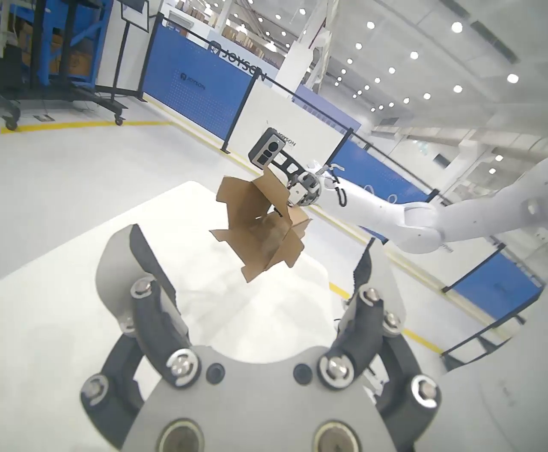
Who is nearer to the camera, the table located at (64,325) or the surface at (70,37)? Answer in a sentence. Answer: Of the surface at (70,37) and the table located at (64,325), the one nearer the lens is the table located at (64,325).
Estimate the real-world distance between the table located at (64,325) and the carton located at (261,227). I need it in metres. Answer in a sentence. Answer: The 3D distance between the table located at (64,325) and the carton located at (261,227) comes to 0.31 m.
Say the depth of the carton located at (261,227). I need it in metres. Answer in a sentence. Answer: From the viewpoint of this photo, the carton located at (261,227) is 0.35 m away.
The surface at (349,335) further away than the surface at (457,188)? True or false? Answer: False
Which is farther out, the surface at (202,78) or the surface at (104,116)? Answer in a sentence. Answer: Of the surface at (202,78) and the surface at (104,116), the one with the larger depth is the surface at (202,78).
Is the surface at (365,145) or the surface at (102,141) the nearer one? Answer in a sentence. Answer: In this photo, of the surface at (365,145) and the surface at (102,141), the one closer to the camera is the surface at (102,141).
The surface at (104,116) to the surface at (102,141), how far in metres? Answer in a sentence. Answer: The actual distance between the surface at (104,116) and the surface at (102,141) is close to 0.63 m.
